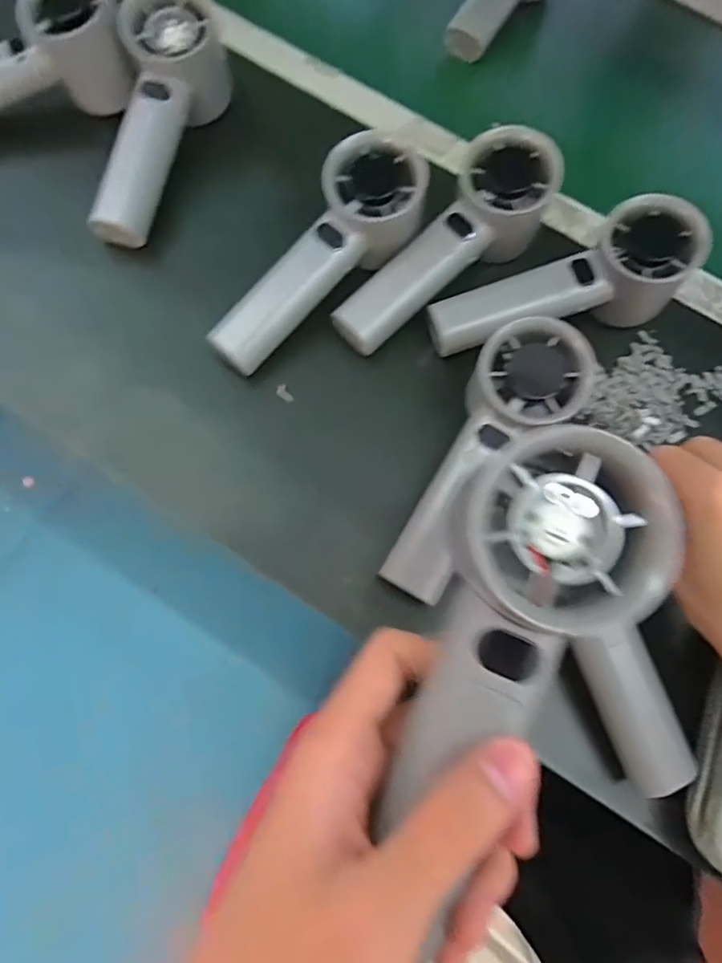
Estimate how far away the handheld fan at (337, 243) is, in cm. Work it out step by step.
Edges: (401, 140), (245, 376)
Physical span ≈ 16.8 cm
Span in the image = √((401 - 245)² + (376 - 140)²) = 283 px
Focal length ≈ 540 px
Distance from the camera = focal length · physical span / span in the image = 540 · 16.8 / 283 = 32.1 cm
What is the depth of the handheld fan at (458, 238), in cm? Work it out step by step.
Edges: (545, 135), (366, 356)
Physical span ≈ 17.7 cm
Span in the image = √((545 - 366)² + (356 - 135)²) = 284 px
Distance from the camera = focal length · physical span / span in the image = 540 · 17.7 / 284 = 33.7 cm
